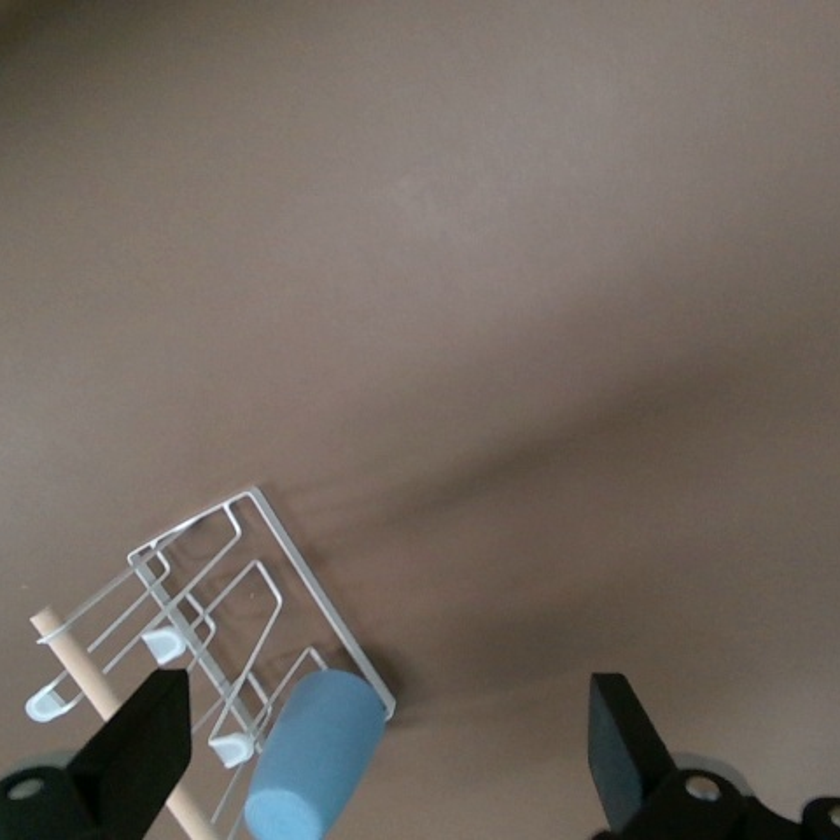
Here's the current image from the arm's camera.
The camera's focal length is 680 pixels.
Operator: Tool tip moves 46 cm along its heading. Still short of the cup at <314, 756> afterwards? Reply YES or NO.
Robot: NO
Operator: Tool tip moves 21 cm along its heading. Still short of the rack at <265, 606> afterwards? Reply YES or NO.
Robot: YES
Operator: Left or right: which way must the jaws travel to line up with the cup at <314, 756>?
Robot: left
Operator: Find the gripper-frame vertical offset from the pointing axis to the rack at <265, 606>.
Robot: 12.0 cm down
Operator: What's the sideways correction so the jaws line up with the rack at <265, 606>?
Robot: 13.2 cm left
